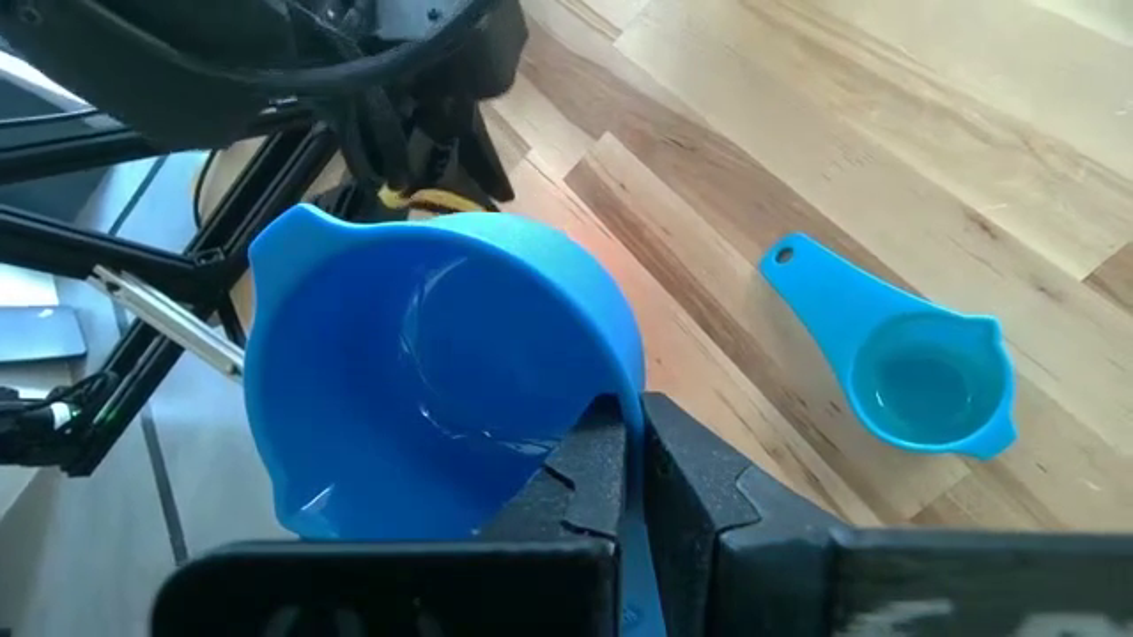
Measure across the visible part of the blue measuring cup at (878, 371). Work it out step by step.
True size: about 5.7 cm
Edge pixels: (859, 415), (912, 296)
Size in the image = sqrt((912 - 859)^2 + (415 - 296)^2) = 130 px
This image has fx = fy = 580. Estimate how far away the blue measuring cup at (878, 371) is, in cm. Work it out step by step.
Depth = focal length * true size / size in the image = 580 * 5.7 / 130 = 25.4 cm
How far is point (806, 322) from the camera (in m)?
0.275
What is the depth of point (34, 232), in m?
0.436
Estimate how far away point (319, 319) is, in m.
0.117
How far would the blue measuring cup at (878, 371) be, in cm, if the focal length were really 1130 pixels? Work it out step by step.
Depth = focal length * true size / size in the image = 1130 * 5.7 / 130 = 49.5 cm
